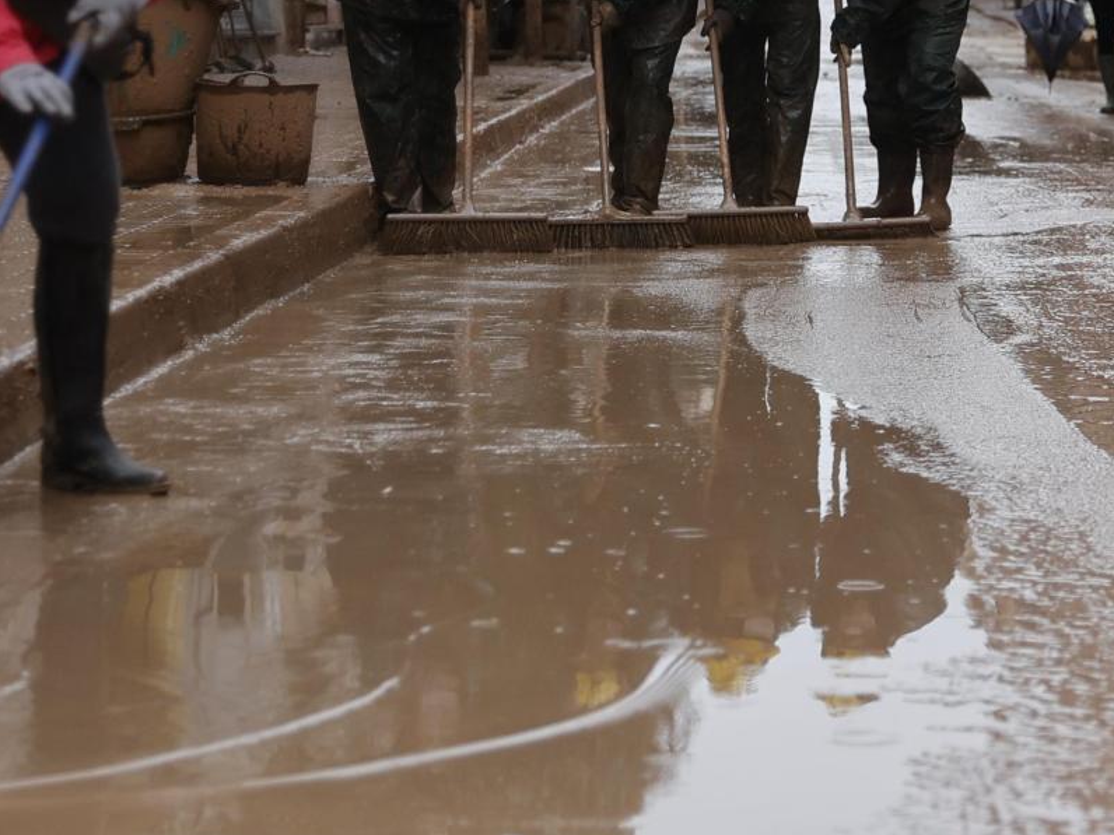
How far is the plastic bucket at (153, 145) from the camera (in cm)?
1015.6
